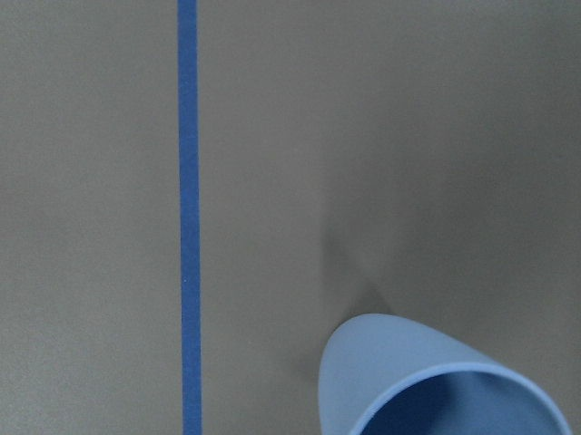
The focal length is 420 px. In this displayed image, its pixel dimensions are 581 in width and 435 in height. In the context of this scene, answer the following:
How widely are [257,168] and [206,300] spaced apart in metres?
0.075

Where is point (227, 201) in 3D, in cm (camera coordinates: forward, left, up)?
(22.2, 3.3, 1.0)

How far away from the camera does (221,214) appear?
22.2 centimetres

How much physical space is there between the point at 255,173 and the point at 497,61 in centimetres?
14.7

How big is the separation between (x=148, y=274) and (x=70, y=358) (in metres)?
0.060

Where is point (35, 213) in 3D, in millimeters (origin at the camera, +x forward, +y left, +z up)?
(215, 130, 3)

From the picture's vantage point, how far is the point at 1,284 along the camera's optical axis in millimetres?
215

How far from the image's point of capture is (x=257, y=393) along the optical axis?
0.228m

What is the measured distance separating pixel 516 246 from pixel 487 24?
0.123 m

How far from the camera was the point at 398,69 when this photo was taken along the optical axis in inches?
8.95

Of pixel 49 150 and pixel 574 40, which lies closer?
pixel 49 150

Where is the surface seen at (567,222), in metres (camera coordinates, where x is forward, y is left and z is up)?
(0.238, -0.157, -0.001)

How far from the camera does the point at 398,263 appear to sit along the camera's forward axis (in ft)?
0.756

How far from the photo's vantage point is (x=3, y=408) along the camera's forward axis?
0.218 m

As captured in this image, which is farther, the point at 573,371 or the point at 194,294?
the point at 573,371

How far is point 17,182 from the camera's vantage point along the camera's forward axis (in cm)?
21.4

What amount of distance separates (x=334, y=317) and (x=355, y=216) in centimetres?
5.6

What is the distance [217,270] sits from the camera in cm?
22.3

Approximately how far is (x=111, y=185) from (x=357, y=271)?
137 mm

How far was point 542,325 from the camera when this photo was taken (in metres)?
0.240
